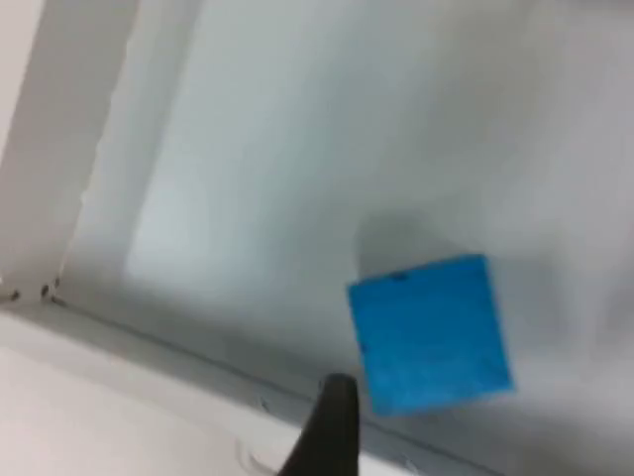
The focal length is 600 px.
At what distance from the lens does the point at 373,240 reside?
267mm

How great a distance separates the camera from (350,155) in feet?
0.89

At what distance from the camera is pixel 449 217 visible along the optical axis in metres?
0.26

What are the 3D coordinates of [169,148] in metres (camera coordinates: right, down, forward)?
(-0.068, -0.050, 0.283)

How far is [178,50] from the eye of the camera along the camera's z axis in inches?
11.28

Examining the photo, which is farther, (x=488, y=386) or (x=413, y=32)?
(x=413, y=32)

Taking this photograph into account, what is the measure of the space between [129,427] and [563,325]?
195 mm

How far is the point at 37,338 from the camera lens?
0.24m

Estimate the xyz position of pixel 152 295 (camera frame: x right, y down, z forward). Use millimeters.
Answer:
(-75, 18, 279)

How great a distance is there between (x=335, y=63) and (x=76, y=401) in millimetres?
195

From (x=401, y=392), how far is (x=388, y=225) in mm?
80

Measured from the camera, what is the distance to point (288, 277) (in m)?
0.27

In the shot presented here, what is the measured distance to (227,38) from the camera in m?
0.28

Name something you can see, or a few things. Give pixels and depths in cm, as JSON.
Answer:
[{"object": "drawer floor", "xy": [298, 169], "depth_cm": 27.4}, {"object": "block", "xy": [431, 332], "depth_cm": 21.2}]

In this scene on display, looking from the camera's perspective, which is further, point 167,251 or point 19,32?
point 167,251

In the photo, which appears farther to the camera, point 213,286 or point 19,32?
point 213,286

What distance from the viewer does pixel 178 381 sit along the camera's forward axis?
236 millimetres

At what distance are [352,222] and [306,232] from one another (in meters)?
0.02
